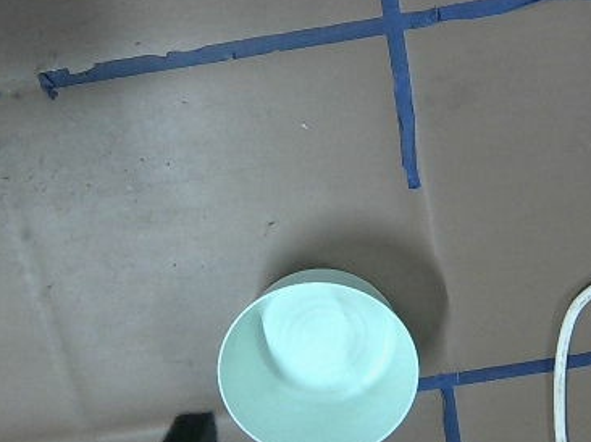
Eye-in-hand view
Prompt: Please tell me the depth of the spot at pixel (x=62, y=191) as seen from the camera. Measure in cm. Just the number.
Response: 47.5

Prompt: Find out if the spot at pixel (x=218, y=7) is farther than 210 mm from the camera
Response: Yes.

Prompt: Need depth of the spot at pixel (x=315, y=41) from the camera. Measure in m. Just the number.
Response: 0.425

